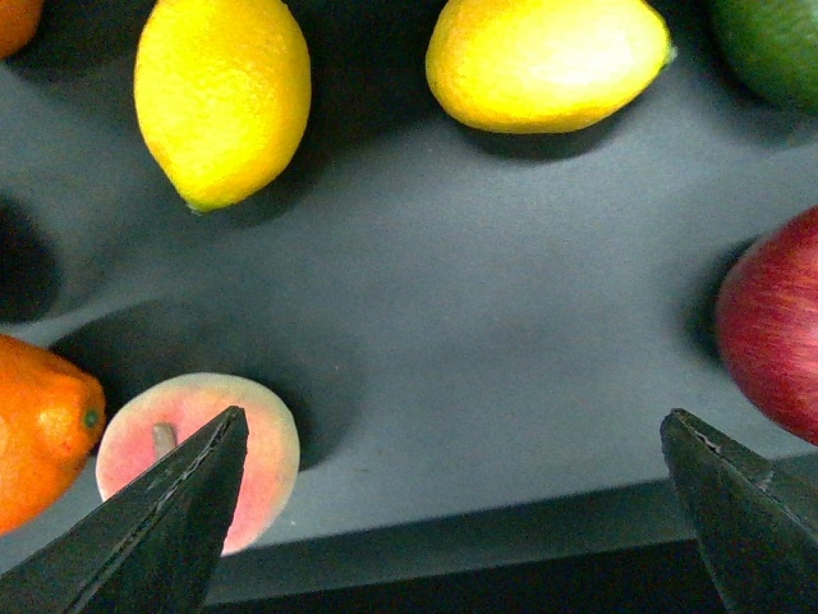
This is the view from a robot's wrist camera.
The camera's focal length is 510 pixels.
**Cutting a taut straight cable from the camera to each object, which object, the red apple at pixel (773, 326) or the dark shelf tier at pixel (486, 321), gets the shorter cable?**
The red apple

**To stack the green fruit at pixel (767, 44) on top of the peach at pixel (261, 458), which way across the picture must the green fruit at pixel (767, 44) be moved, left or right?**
Left

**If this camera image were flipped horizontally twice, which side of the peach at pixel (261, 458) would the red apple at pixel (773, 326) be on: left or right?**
Right

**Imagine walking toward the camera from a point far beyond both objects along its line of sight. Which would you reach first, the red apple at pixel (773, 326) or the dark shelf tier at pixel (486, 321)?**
The dark shelf tier

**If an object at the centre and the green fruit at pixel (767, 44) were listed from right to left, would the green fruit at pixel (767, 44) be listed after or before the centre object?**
Before

